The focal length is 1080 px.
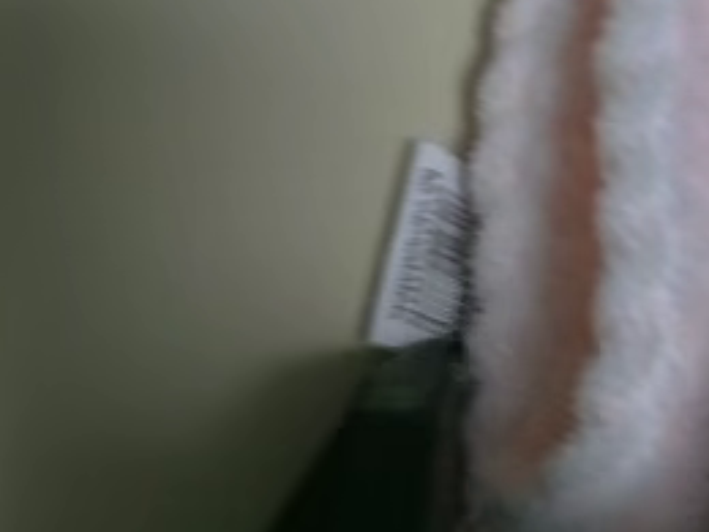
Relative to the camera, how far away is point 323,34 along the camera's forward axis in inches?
5.17

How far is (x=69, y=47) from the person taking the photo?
0.394 feet

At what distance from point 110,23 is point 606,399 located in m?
0.07

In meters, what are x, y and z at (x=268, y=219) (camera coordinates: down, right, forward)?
(-0.005, -0.009, 0.126)

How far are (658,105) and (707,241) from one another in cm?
1.8

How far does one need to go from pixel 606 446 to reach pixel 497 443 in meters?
0.01

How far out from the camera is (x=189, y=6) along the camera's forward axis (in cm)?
12.5

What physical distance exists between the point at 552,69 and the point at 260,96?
0.04 m

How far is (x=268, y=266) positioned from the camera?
125 millimetres

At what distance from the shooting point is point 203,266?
12.3cm

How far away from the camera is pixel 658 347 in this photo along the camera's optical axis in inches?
4.12

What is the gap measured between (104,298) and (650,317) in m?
0.06

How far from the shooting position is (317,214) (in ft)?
0.42

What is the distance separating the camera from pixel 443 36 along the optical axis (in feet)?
0.45

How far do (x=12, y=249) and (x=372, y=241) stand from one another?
0.04 metres

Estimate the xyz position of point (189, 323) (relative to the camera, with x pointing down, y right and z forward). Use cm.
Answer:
(0.6, -1.8, 12.1)

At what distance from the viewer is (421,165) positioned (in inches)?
5.28

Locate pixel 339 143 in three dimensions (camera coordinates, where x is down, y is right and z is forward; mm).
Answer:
(-15, -1, 130)
